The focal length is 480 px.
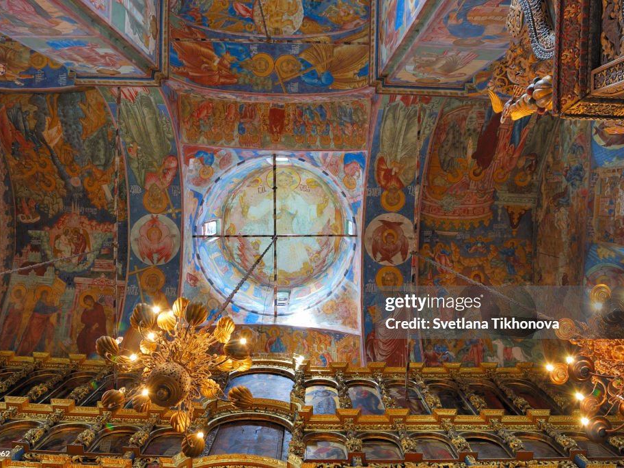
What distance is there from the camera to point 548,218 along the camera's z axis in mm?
11475

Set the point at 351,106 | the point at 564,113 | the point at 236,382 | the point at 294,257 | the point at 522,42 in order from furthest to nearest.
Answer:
the point at 294,257, the point at 351,106, the point at 236,382, the point at 522,42, the point at 564,113

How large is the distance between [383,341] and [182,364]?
7775 millimetres

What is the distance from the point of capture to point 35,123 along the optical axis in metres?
11.0

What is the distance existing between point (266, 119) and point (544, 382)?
8290 millimetres

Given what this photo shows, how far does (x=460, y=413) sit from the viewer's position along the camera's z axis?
8.39m

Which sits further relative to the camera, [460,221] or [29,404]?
[460,221]

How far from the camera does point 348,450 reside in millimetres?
6948

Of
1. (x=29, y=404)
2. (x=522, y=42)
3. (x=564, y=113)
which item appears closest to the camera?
(x=564, y=113)

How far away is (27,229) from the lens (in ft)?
40.2

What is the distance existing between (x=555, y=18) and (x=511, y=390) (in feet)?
22.8

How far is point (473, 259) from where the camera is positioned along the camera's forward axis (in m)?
12.2

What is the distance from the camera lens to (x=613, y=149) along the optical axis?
9.17 metres

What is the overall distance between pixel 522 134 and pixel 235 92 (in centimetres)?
659

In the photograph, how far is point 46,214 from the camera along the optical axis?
12.2 metres

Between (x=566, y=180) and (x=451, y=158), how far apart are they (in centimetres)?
250

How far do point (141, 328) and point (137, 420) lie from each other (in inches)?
120

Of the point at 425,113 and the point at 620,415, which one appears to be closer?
the point at 620,415

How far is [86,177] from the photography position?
1185 centimetres

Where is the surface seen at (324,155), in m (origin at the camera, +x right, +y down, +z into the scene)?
(0.33, -1.99, 12.22)

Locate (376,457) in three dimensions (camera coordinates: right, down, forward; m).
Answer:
(0.93, 3.24, 6.99)

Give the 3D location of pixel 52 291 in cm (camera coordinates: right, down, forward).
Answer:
(-662, 147, 1225)

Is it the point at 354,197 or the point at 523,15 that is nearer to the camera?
the point at 523,15
